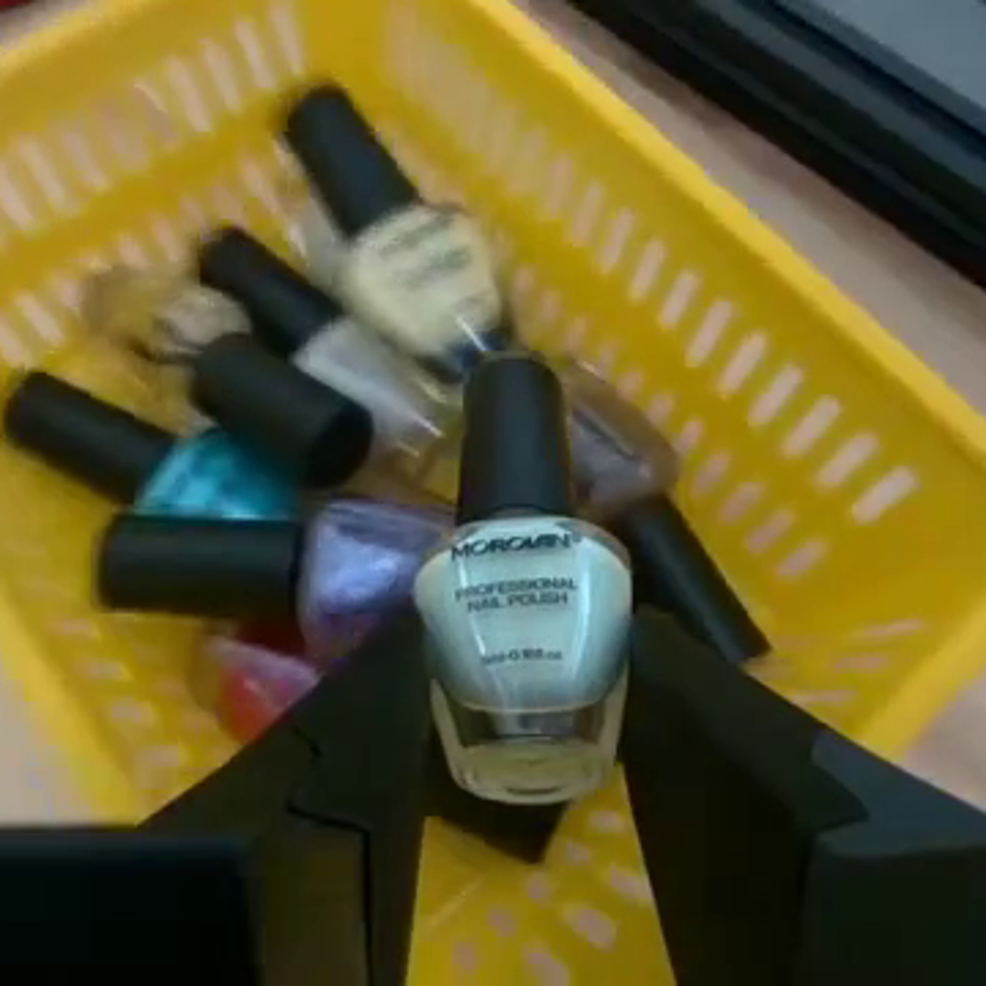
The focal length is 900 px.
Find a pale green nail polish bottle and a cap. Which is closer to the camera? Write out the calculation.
Pale green nail polish bottle: pixel (521, 653), depth ≈ 9.3 cm
Cap: pixel (513, 436), depth ≈ 11.8 cm
Comparison: 9.3 < 11.8
Answer: pale green nail polish bottle
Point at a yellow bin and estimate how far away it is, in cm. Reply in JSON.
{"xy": [902, 527], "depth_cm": 12.2}
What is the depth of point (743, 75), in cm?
20.2
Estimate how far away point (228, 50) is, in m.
0.15
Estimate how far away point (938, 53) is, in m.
0.22
